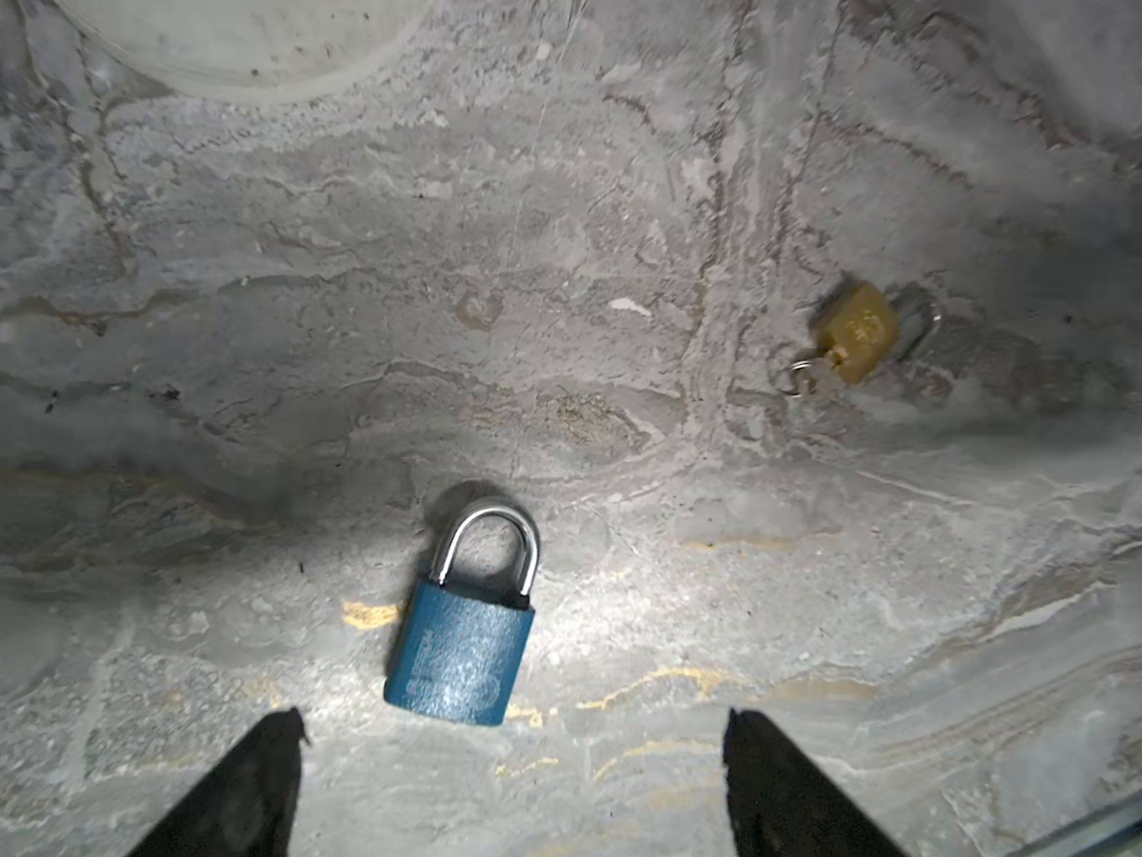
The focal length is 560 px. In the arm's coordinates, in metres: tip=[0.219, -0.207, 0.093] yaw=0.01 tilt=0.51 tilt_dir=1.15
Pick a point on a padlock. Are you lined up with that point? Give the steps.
Padlock: at (467, 631)
Spot straight below the gripper: (456, 616)
Error right in the image ≈ 0.003 m
Error up in the image ≈ -0.004 m
Image right, in the arm's axes = (cos(yaw), sin(yaw)) = (cos(0.01), sin(0.01)) = (1.000, 0.010)
Image up, in the arm's axes = (-sin(yaw), cos(yaw)) = (-0.010, 1.000)
Move = error right × image right + error up × image up = 0.003 × (1.000, 0.010) + (-0.004) × (-0.010, 1.000) = (0.003, -0.004) m
New position = tip + move = (0.219, -0.207) + (0.003, -0.004) = (0.222, -0.211) m
Length of the move = √(0.003² + (-0.004)²) = 0.005 m
Lined up (within 0.02 m)? 0.005 < 0.02, so yes
